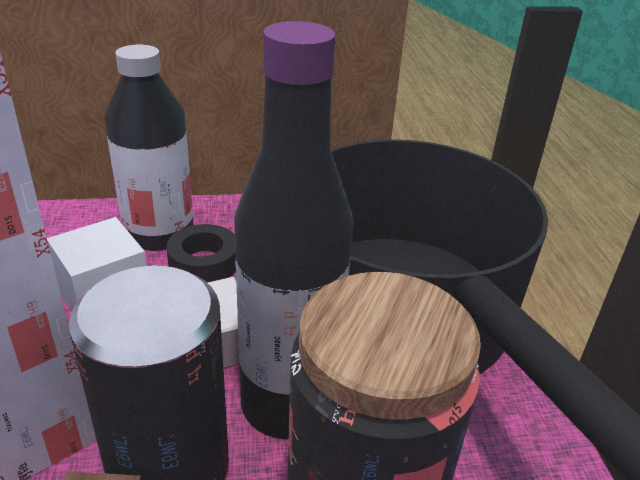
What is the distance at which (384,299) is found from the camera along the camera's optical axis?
265 mm

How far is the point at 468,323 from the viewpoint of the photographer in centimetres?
25.5

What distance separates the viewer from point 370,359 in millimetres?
237

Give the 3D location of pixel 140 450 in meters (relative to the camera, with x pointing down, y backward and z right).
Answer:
(0.097, -0.293, -0.083)

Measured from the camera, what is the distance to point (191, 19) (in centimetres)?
74.4

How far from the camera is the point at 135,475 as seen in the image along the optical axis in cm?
29.9

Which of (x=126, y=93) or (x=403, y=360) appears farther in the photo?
(x=126, y=93)

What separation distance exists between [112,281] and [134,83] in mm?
205

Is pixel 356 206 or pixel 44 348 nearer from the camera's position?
pixel 44 348

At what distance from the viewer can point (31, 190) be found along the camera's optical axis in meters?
0.27

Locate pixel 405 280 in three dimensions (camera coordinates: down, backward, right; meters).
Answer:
(0.018, -0.276, 0.037)

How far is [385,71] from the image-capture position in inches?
32.04

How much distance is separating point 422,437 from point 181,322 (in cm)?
11.3

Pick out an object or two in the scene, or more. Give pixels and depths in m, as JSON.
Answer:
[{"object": "jar", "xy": [381, 381], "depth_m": 0.228}]

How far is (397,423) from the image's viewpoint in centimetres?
23.3

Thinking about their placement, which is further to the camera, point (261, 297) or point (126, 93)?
point (126, 93)

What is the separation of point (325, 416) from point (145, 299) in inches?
4.06

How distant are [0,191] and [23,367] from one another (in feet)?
0.32
